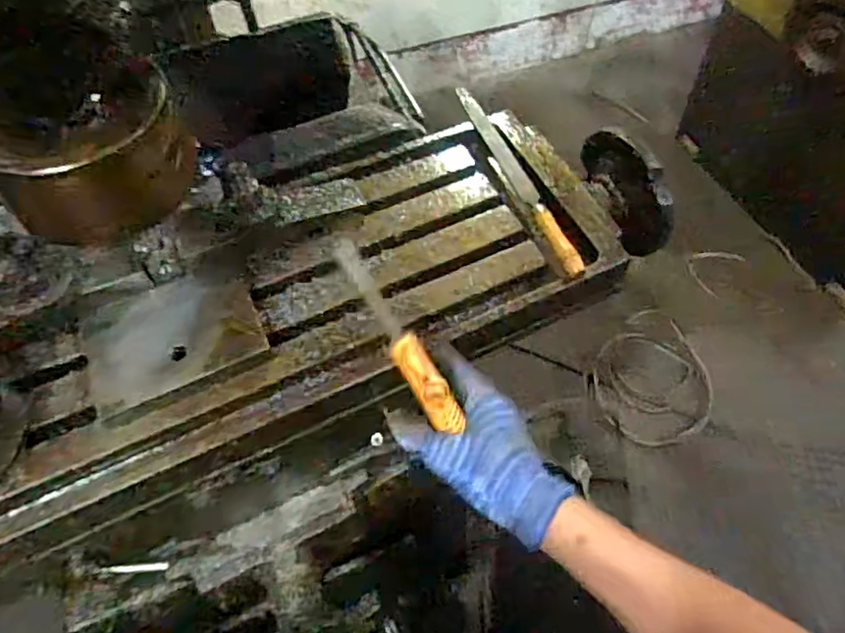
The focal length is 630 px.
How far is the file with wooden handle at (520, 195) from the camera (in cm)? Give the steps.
Edges: (455, 91), (579, 277)
Physical size ≈ 22.9 cm
Size in the image = sqrt((579 - 455)^2 + (277 - 91)^2) = 224 px
Distance = focal length * physical size / size in the image = 630 * 22.9 / 224 = 64.4 cm
